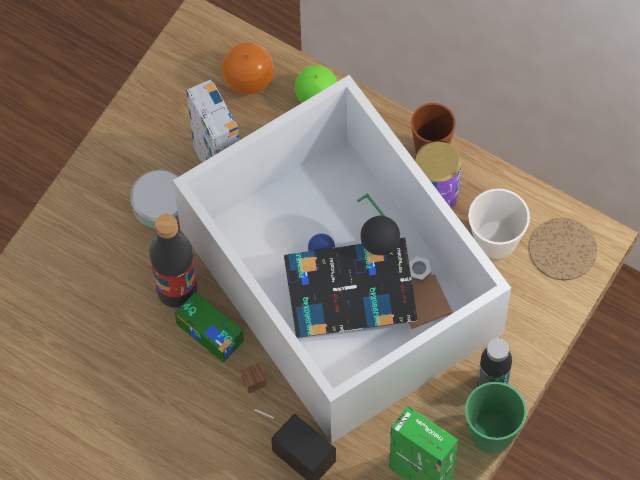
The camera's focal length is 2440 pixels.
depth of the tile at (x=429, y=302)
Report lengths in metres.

3.54 metres

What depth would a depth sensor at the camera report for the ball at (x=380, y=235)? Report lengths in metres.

3.44 metres

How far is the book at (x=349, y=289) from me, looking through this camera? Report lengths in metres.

3.50 metres

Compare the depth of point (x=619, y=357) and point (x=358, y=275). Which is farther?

point (x=619, y=357)

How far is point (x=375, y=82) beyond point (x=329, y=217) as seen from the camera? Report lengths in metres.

0.86 metres

